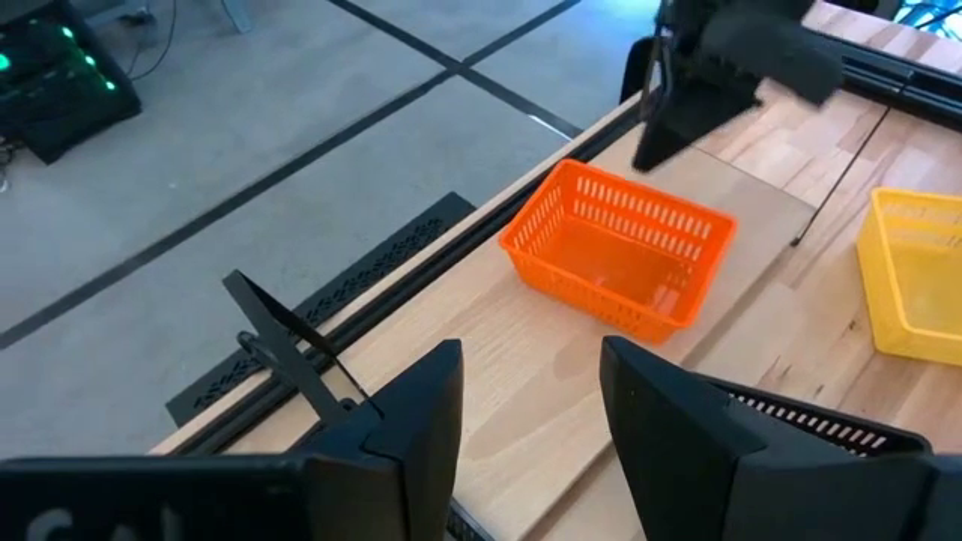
Which side of the image has the black basket at (x=866, y=438) in it, left or right?
1: left 2: right

2: right

Which way should the camera turn, right or left, for the black basket at (x=866, y=438) to still be visible after whatever is at the centre of the current view has left the frame?
1: right 2: left

1: right

